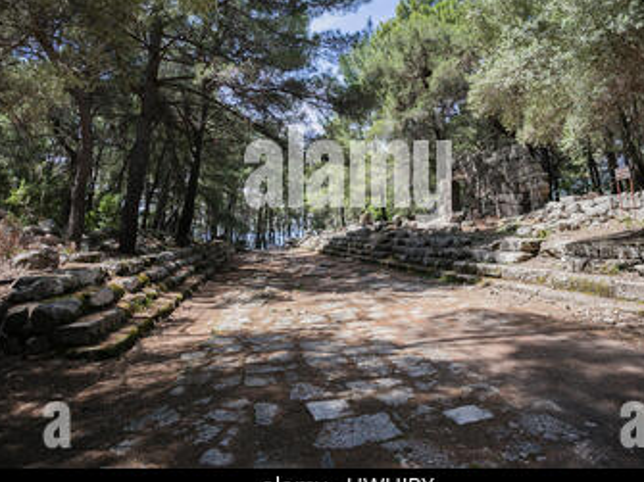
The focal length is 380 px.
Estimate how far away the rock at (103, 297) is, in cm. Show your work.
Edge pixels: (86, 303), (120, 290)
Real size ≈ 38.2 cm
Apparent size = √((120 − 86)² + (303 − 290)²) = 36 px
Distance = focal length × real size / apparent size = 380 × 38.2 / 36 = 403.2 cm
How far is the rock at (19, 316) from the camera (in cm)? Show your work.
Edge pixels: (5, 327), (37, 304)
Real size ≈ 33.9 cm
Apparent size = √((37 − 5)² + (327 − 304)²) = 39 px
Distance = focal length × real size / apparent size = 380 × 33.9 / 39 = 330.3 cm
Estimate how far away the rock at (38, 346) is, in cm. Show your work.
Edge pixels: (24, 347), (52, 345)
Real size ≈ 23.4 cm
Apparent size = √((52 − 24)² + (347 − 345)²) = 28 px
Distance = focal length × real size / apparent size = 380 × 23.4 / 28 = 317.6 cm
